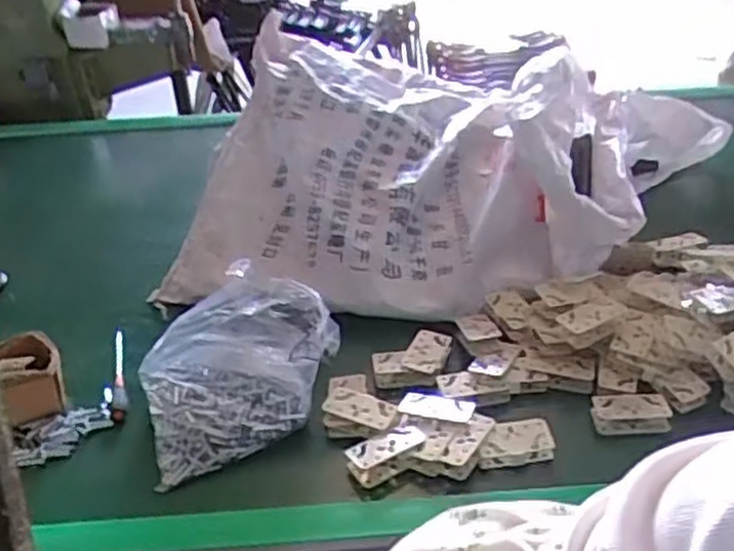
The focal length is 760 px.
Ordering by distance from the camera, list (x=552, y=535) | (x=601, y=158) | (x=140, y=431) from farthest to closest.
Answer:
(x=601, y=158)
(x=140, y=431)
(x=552, y=535)

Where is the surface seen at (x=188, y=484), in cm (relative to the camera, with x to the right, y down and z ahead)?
(-18.4, 21.5, 79.0)

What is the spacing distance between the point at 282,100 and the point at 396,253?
305 millimetres

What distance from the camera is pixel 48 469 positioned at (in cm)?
83.0

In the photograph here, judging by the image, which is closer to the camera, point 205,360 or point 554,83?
point 205,360

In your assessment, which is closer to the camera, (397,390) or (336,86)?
(397,390)

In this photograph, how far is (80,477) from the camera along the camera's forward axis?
813 millimetres

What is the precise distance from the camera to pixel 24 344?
2.933ft

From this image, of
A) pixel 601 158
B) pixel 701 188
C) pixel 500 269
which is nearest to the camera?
pixel 500 269

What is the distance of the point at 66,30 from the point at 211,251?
113.2 cm

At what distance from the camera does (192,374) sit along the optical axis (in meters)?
0.888

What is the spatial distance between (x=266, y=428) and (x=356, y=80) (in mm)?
646

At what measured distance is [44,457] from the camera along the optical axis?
840 millimetres

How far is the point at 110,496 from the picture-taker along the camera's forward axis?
0.785m

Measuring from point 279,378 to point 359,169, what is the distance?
0.376 metres

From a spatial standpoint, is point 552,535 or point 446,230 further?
point 446,230

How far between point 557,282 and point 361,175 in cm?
32.8

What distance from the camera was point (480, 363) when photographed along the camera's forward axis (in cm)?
88.9

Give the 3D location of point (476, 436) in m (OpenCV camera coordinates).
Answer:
(0.113, 0.167, 0.783)

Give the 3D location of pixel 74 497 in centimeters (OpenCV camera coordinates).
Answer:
(-29.9, 22.7, 79.0)

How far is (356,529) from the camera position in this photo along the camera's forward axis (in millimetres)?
724

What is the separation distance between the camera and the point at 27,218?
1.409 meters

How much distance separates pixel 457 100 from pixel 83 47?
1.080 m
